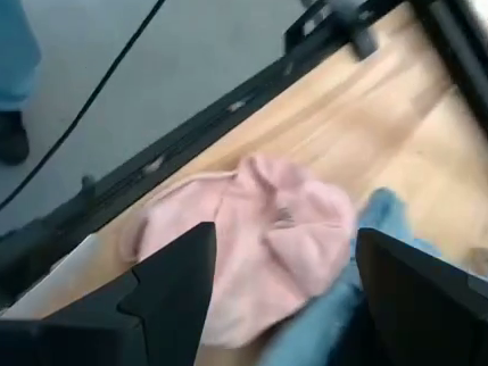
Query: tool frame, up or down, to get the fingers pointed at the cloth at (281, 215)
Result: Down
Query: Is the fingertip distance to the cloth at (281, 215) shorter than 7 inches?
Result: Yep
